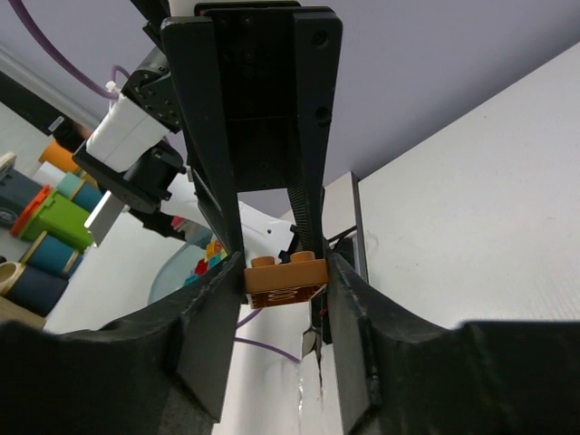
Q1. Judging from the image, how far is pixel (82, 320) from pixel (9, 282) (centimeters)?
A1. A straight line from pixel (82, 320) to pixel (9, 282) would be 56.1 cm long.

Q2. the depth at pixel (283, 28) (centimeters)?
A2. Looking through the camera, pixel (283, 28) is about 15.8 cm away.

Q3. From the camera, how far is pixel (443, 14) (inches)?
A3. The range from the camera to pixel (443, 14) is 23.1 in.

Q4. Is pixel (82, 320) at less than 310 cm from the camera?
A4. yes

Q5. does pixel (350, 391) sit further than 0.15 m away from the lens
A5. no

